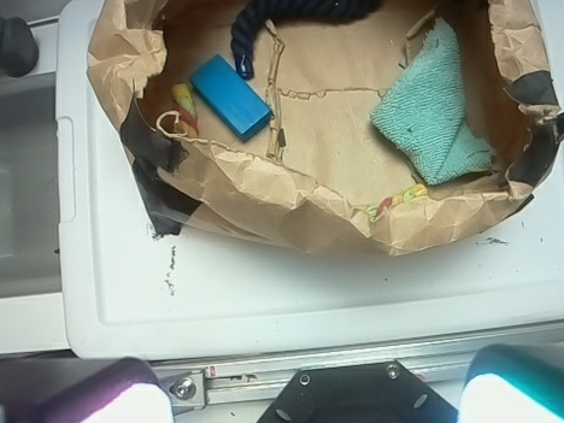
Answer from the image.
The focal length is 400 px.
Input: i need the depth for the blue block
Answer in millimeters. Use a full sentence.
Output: Seen from the camera, the blue block lies at a depth of 302 mm.
